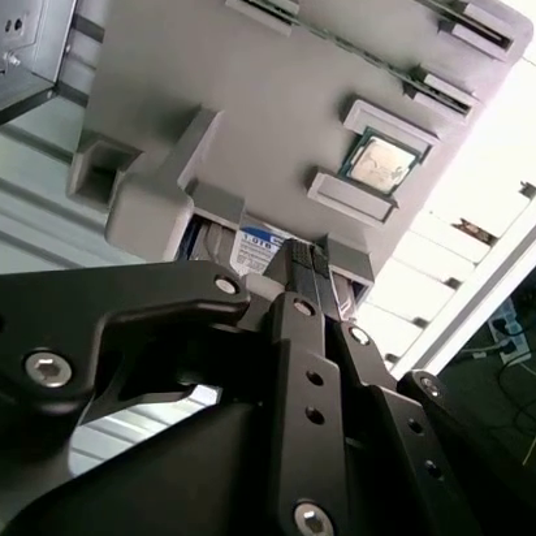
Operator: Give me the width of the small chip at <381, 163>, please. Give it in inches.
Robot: 1.3 inches
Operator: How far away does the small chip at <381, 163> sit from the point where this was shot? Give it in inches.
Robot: 12.2 inches
